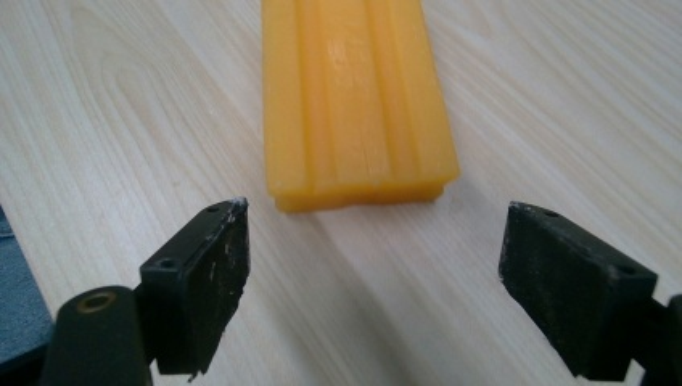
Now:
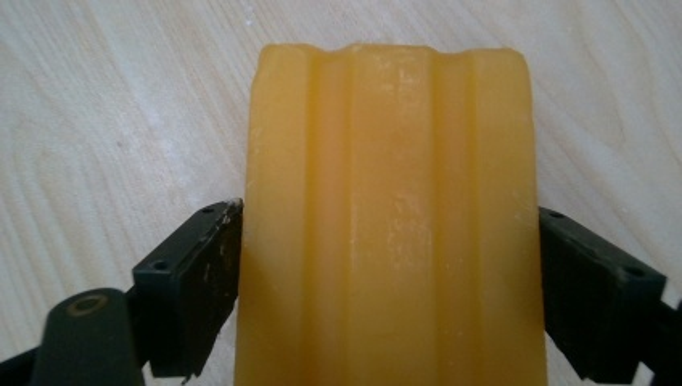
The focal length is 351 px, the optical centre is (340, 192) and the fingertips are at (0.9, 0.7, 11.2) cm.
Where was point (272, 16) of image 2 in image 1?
out of view
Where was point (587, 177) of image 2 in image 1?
[471, 52]
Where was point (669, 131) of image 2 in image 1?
[516, 25]
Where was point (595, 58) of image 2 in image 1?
out of view
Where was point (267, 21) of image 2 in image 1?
out of view
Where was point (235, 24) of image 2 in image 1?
out of view
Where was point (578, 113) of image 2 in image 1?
[458, 18]
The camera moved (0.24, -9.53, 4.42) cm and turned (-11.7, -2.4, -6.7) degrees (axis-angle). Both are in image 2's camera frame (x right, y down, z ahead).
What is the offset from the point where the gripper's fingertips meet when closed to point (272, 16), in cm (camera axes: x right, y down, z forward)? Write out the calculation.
Same point in image 1: out of view, so can't triangulate
Estimated depth: about 12.3 cm
Right of the camera = (x - centre x) * depth / focal length = (272 - 340) * 12.3 / 351 = -2.4 cm
Down from the camera = (y - centre y) * depth / focal length = (16 - 192) * 12.3 / 351 = -6.2 cm
From the fingertips = (right, down, depth) - fingertips = (-2.4, -6.2, 12.3) - (0.9, 0.7, 11.2) = (-3.3, -6.9, 1.1) cm
Between the fingers? no
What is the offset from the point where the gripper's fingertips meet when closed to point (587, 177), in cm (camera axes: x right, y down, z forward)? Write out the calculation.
Same point in image 1: (471, 52)
Lens distortion: small
With the camera's turn undone = (471, 52) rotated by (11.7, 2.4, 6.7) degrees = (526, -23)
Shift in y = -23 - 177 = -200 px
Pixels from centre = -23 - 192 = -215 px
Depth = (focal length * move down - pixels from centre * move ahead) / shift = (351 * (-9.53) - (-215) * 4.42) / (-200) = (-3345.03 - (-950.3)) / (-200) = -2394.73 / (-200) = 12.0 cm
Right of the camera: about 8.6 cm
Down from the camera: about -0.5 cm
From the fingertips = (right, down, depth) - fingertips = (8.6, -0.5, 12.0) - (0.9, 0.7, 11.2) = (7.7, -1.2, 0.8) cm
Between the fingers? no
